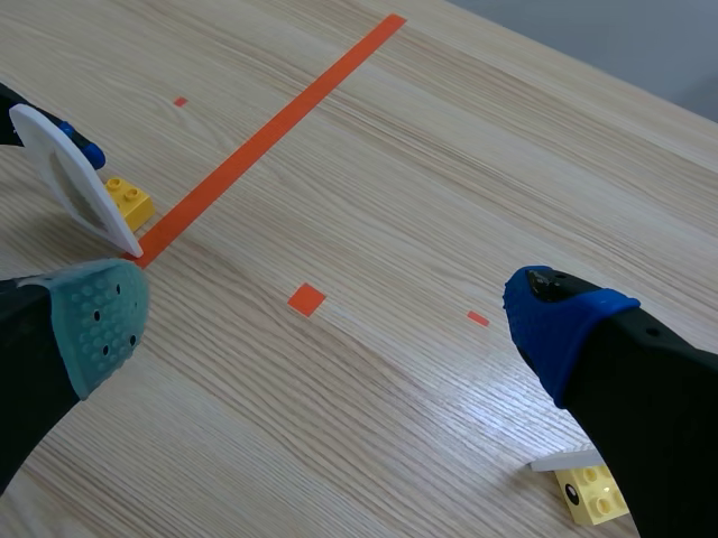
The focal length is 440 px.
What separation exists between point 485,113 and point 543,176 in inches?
3.29

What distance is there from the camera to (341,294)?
30.8 centimetres

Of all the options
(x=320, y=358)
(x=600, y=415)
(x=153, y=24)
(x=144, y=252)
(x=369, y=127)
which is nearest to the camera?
(x=600, y=415)

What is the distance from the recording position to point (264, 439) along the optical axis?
258 millimetres

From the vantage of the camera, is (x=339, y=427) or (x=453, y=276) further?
(x=453, y=276)

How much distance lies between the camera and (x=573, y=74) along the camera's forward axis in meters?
0.452

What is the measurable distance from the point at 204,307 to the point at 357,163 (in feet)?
0.552

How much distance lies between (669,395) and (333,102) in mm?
378

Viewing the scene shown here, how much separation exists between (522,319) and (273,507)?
0.205 m

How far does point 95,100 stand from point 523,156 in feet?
1.223

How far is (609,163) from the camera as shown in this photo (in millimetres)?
396

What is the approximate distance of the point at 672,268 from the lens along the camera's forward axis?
0.348 metres

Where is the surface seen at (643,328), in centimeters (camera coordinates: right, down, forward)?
(4.8, 1.1, 7.6)

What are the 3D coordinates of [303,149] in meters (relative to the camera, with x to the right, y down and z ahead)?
(-0.052, -0.098, 0.366)

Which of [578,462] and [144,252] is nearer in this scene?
[578,462]

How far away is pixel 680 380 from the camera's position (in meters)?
0.065

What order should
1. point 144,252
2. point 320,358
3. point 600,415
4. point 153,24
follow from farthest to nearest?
point 153,24 > point 144,252 > point 320,358 > point 600,415

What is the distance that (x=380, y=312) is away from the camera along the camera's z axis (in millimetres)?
305

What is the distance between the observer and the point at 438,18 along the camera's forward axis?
1.553 ft

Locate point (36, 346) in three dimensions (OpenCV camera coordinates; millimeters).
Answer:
(-58, 14, 76)

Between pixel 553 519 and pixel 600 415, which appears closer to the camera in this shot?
pixel 600 415

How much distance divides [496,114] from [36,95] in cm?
40.2

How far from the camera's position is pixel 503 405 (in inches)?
11.14
